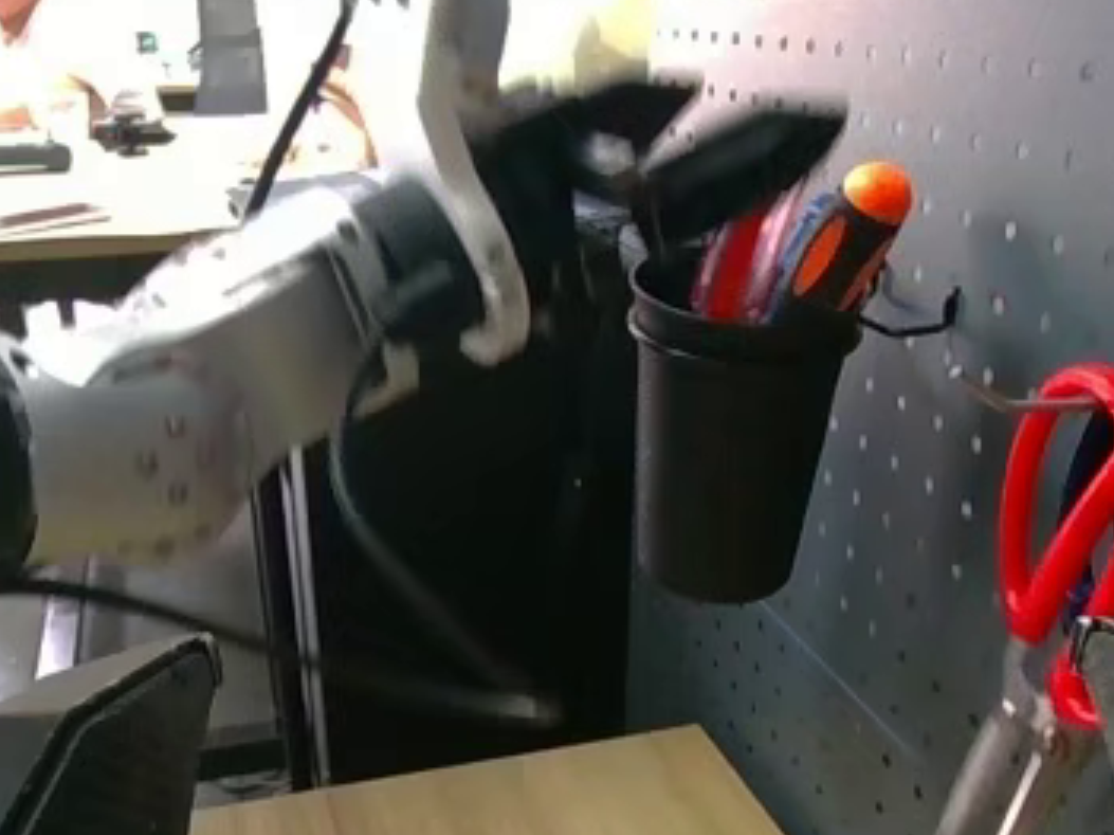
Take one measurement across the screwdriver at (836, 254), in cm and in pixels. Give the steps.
Actual size: about 4.6 cm
Endpoints: (811, 305), (882, 163)
Size in pixels = sqrt((882 - 811)^2 + (305 - 163)^2) = 159 px
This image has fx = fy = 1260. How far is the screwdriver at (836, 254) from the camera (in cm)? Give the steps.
Depth = focal length * actual size / size in pixels = 1260 * 4.6 / 159 = 36.5 cm
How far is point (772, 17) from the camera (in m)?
0.523
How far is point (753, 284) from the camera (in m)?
0.414
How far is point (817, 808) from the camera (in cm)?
57.2
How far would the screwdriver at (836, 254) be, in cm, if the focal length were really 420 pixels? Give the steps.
Depth = focal length * actual size / size in pixels = 420 * 4.6 / 159 = 12.2 cm
